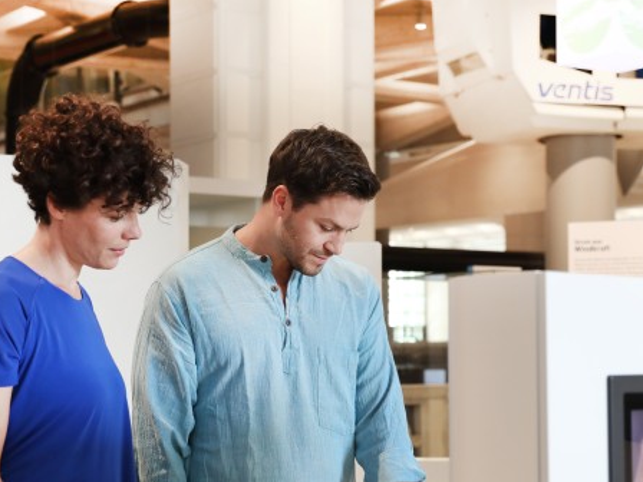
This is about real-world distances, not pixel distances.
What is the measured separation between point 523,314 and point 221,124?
517 cm

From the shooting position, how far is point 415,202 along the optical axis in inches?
439

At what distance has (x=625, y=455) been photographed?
1861mm

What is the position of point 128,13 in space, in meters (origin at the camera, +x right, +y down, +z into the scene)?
(-1.24, -1.46, 8.60)

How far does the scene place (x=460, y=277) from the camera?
189 cm

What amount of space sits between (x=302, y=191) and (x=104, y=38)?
22.3 ft

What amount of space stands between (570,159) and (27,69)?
160 inches

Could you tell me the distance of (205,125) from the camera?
689cm

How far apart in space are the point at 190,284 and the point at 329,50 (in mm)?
4864

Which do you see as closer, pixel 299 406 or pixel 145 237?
pixel 299 406

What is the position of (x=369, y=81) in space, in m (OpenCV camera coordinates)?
(0.26, -0.87, 7.24)

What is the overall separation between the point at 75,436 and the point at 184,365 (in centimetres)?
38

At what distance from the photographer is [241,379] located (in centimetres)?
226

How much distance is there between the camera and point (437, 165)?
1118 centimetres

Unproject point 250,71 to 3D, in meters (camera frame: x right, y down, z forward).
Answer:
(-0.37, -0.88, 6.94)

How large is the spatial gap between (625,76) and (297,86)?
1.76 meters

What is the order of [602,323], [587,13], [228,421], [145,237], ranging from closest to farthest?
[602,323]
[228,421]
[145,237]
[587,13]

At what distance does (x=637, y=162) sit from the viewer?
8.91m

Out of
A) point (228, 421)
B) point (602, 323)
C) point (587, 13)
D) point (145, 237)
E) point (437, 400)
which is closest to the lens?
point (602, 323)

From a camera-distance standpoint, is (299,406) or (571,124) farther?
(571,124)

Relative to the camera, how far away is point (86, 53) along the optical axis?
355 inches

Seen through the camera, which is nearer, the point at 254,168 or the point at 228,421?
the point at 228,421

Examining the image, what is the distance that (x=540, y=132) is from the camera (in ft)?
23.5
